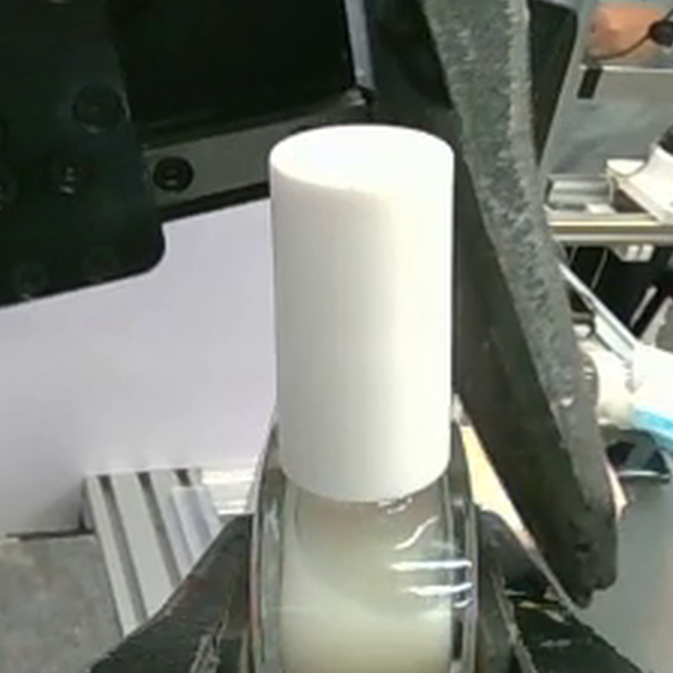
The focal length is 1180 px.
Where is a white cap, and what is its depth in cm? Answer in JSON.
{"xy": [362, 193], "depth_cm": 9.1}
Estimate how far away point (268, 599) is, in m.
0.105
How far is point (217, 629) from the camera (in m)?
0.104
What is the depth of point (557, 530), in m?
0.117
